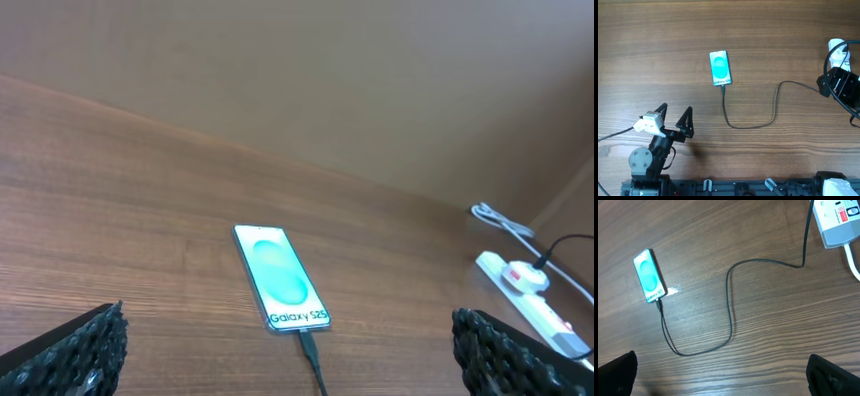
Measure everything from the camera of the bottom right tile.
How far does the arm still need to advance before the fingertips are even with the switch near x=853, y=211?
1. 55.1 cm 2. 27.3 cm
2
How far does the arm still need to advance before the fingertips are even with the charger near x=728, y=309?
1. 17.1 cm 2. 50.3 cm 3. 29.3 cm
3
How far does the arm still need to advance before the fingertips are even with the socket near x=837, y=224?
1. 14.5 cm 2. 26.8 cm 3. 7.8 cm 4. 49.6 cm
2
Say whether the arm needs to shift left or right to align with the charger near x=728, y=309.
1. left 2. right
2
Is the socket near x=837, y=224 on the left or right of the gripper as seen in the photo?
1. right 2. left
1
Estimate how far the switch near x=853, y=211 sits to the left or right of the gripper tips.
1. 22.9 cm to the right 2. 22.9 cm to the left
1
